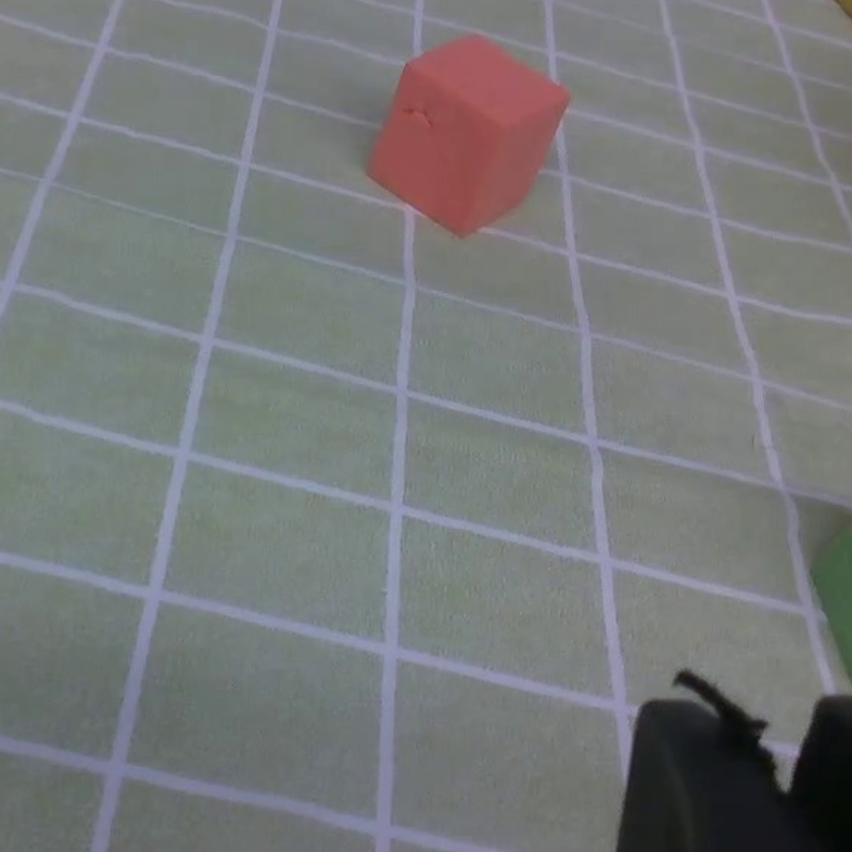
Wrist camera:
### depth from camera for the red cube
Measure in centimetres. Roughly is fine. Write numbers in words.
Thirty-five centimetres.

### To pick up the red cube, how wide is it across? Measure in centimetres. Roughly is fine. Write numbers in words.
Five centimetres.

